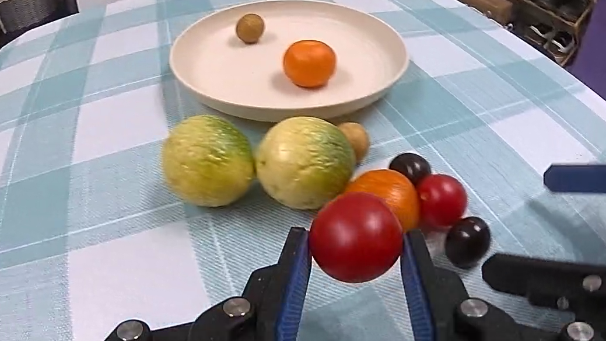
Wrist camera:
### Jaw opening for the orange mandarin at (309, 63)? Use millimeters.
~49 mm

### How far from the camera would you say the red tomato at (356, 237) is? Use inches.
~4.5 in

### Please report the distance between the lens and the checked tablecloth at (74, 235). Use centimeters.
~18.0 cm

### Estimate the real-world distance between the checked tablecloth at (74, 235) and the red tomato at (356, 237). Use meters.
~0.202 m

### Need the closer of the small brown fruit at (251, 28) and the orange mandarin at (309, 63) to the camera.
The orange mandarin

